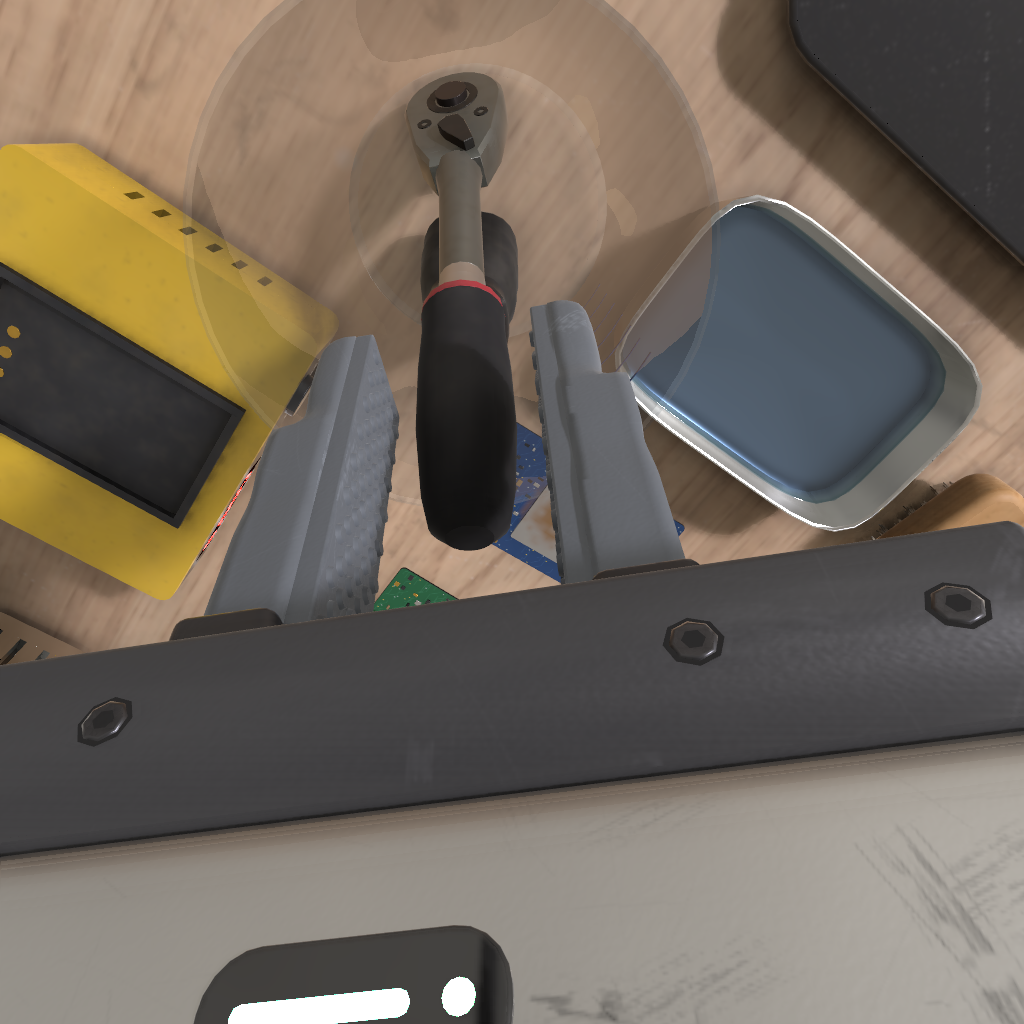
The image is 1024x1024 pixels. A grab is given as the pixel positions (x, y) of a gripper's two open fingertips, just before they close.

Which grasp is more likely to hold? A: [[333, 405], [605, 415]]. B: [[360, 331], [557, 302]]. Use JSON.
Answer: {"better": "A", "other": "slips"}

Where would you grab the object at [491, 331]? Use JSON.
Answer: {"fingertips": [[371, 413], [565, 395]]}

